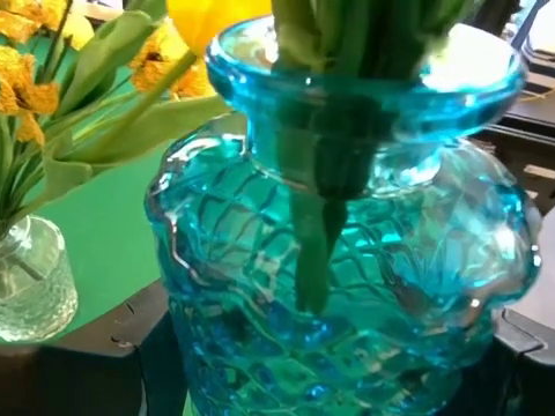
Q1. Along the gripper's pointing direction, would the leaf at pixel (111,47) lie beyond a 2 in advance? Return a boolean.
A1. true

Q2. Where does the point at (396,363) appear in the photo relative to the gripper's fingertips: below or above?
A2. The point at (396,363) appears below the gripper's fingertips in the photo.

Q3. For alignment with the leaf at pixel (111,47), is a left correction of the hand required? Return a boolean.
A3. true

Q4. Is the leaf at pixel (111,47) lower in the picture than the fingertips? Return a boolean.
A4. False.

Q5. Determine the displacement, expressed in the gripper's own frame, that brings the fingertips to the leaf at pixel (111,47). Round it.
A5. The hand-frame displacement from the fingertips to the leaf at pixel (111,47) is 0.07 m left, 0.07 m up and 0.07 m forward.

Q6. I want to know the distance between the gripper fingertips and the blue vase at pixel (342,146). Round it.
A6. The straight-line distance between the gripper tips and the blue vase at pixel (342,146) is 0.06 m.

